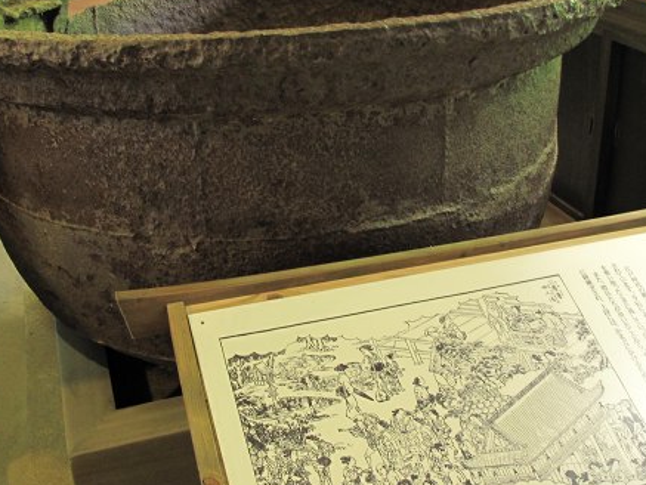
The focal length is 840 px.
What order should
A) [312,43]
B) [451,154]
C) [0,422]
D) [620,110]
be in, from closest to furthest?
[312,43] → [451,154] → [0,422] → [620,110]

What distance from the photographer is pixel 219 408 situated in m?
1.12

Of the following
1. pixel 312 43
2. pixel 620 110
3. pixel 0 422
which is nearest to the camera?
pixel 312 43

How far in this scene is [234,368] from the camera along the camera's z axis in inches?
45.7

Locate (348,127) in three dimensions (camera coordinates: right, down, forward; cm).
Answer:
(4, -18, 133)

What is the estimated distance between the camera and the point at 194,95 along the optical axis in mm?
1222

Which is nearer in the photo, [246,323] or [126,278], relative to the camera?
[246,323]

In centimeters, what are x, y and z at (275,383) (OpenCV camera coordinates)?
(-6, 19, 115)

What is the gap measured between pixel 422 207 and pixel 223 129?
1.23 feet

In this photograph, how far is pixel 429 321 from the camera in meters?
1.24

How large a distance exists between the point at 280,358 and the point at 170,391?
33.6 inches

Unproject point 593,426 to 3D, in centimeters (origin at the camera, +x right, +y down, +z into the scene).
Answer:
(37, 25, 116)

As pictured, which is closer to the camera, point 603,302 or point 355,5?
point 603,302

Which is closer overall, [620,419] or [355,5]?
[620,419]

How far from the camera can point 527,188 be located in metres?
1.62

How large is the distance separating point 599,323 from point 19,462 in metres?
1.57

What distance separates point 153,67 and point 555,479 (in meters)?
0.77

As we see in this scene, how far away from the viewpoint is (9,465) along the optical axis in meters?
2.18

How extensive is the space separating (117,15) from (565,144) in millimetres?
1762

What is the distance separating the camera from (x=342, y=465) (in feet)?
3.57

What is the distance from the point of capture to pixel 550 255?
1346mm

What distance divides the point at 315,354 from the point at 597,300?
0.45 meters

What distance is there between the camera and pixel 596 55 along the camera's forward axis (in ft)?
9.41
